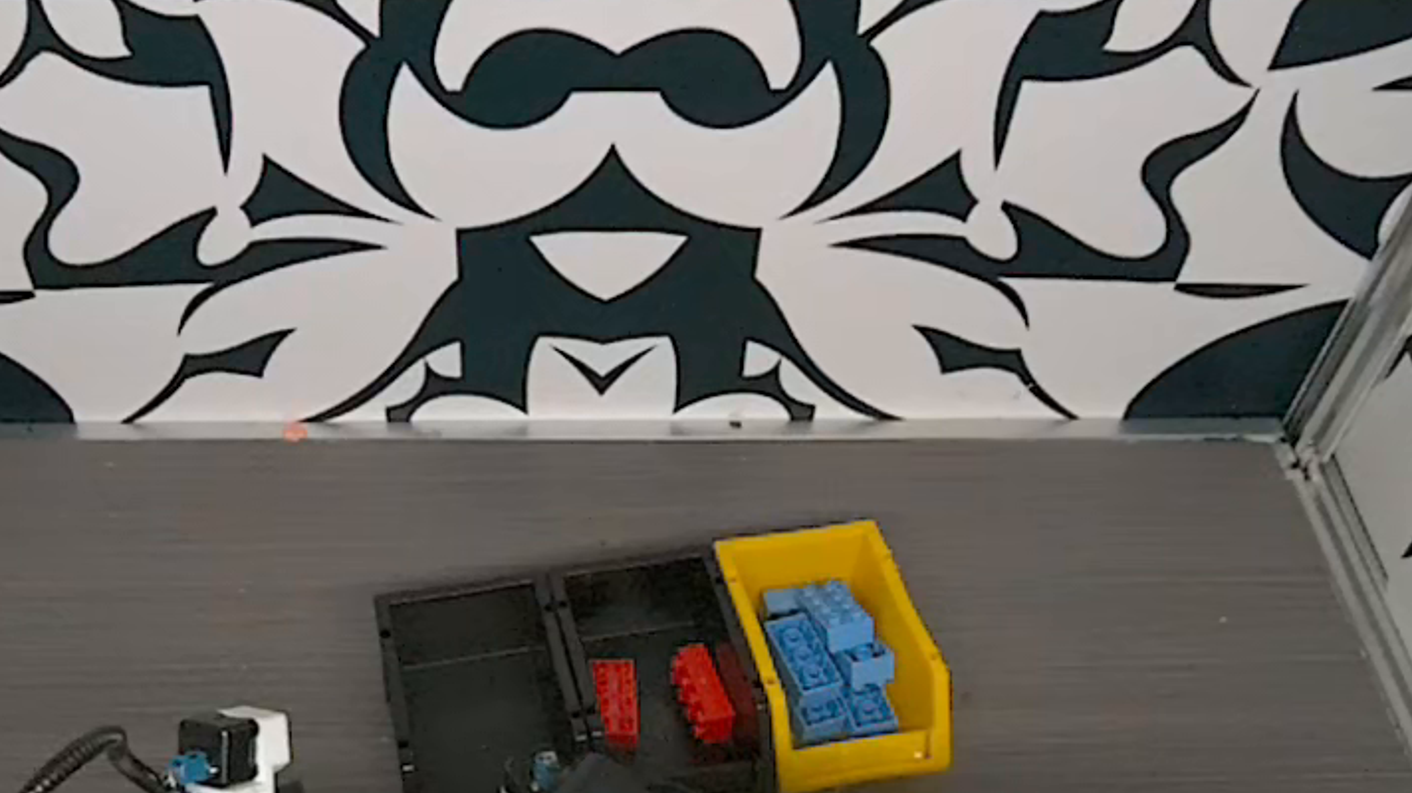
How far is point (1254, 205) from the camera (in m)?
1.135
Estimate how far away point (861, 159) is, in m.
1.098
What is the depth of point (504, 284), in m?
1.177
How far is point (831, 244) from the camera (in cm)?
115.3
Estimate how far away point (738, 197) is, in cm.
111.9
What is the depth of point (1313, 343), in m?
1.229
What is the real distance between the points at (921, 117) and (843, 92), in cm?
6.3
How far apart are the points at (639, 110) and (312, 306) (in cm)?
30.0
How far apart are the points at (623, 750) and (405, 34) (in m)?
0.511
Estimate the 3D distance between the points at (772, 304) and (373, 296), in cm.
31.7
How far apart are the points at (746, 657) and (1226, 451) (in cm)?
54.1
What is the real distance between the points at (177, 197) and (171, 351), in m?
0.153
